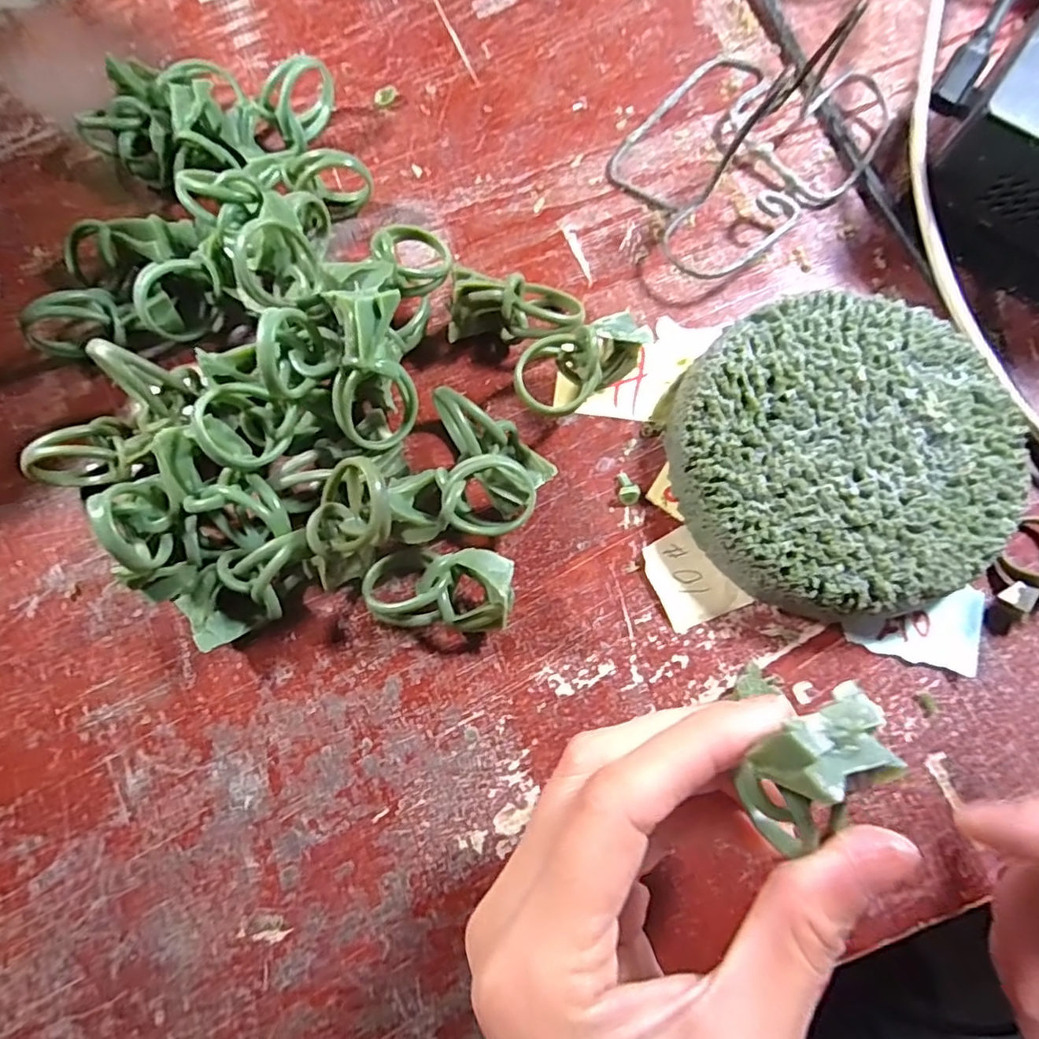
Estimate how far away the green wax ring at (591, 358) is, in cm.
19.9
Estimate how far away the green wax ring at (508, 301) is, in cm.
20.4
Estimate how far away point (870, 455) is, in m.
0.177
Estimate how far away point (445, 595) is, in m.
0.170
